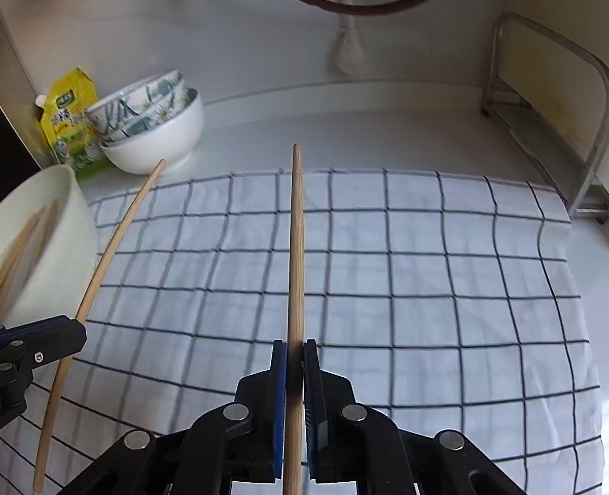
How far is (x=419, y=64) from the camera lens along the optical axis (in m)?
0.34

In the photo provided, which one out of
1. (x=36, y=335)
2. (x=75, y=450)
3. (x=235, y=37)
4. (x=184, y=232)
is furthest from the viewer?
(x=235, y=37)

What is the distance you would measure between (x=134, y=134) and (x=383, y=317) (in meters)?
0.29

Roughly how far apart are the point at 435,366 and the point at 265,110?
14.47 inches

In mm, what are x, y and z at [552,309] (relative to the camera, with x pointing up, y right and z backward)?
(-42, 195, -184)

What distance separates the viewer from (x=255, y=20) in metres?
0.30

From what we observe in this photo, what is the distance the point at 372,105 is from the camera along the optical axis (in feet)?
1.26

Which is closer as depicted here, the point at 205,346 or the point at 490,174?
the point at 205,346

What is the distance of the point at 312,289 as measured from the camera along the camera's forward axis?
22.7cm

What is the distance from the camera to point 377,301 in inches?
8.42

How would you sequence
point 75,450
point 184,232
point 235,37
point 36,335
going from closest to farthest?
point 36,335 → point 75,450 → point 184,232 → point 235,37

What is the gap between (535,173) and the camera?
0.28 m

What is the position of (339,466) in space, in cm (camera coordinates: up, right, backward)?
(-5.3, 0.9, -6.2)

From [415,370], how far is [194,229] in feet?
0.73

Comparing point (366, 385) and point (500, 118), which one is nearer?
point (366, 385)

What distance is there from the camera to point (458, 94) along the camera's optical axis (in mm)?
360

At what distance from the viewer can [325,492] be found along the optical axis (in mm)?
139

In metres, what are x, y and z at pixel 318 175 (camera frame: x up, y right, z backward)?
(0.063, 0.012, -0.267)

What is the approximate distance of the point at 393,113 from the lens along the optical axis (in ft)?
1.24

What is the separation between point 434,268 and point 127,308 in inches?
10.11

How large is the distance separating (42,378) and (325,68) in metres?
0.48

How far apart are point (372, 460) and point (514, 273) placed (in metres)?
0.22
